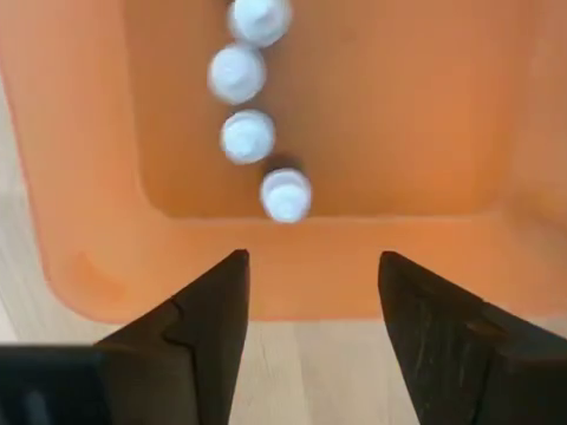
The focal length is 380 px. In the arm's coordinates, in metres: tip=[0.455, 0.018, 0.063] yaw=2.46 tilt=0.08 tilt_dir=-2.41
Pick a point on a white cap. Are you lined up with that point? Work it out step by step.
White cap: pixel (286, 187)
Going straight down, the gripper lands at: (302, 208)
Offset right in the picture: about -0.008 m
Offset up in the picture: about 0.018 m
Picture right, in the arm's axes = (cos(yaw), sin(yaw)) = (cos(2.46), sin(2.46)) = (-0.777, 0.630)
Picture up, in the arm's axes = (-sin(yaw), cos(yaw)) = (-0.630, -0.777)
Move = offset right * picture right + offset up * picture up = -0.008 * (-0.777, 0.630) + 0.018 * (-0.630, -0.777) = (-0.005, -0.019) m
Target = tip + move = (0.455, 0.018) + (-0.005, -0.019) = (0.450, -0.001) m
Distance to move = sqrt((-0.005)^2 + (-0.019)^2) = 0.01965 m
Lined up (within 0.02 m)? 0.01965 < 0.02, so yes
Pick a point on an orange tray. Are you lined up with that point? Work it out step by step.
Orange tray: pixel (464, 130)
Going straight down, the gripper lands at: (302, 208)
Offset right in the picture: about 0.074 m
Offset up in the picture: about 0.037 m
Picture right, in the arm's axes = (cos(yaw), sin(yaw)) = (cos(2.46), sin(2.46)) = (-0.777, 0.630)
Picture up, in the arm's axes = (-sin(yaw), cos(yaw)) = (-0.630, -0.777)
Move = offset right * picture right + offset up * picture up = 0.074 * (-0.777, 0.630) + 0.037 * (-0.630, -0.777) = (-0.081, 0.018) m
Target = tip + move = (0.455, 0.018) + (-0.081, 0.018) = (0.374, 0.036) m
Distance to move = sqrt((-0.081)^2 + 0.018^2) = 0.083 m
Lined up (within 0.02 m)? 0.083 >= 0.02, so no
